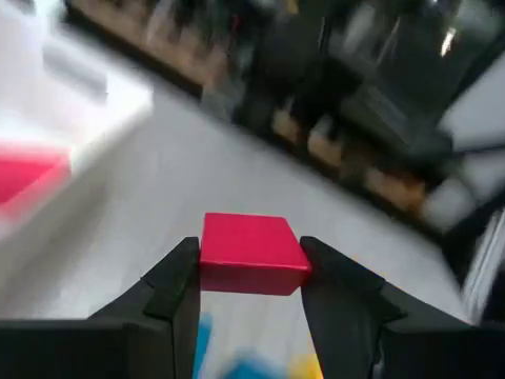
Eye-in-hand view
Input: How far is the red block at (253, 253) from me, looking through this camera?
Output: Around 0.095 metres
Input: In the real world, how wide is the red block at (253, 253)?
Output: Around 0.028 metres
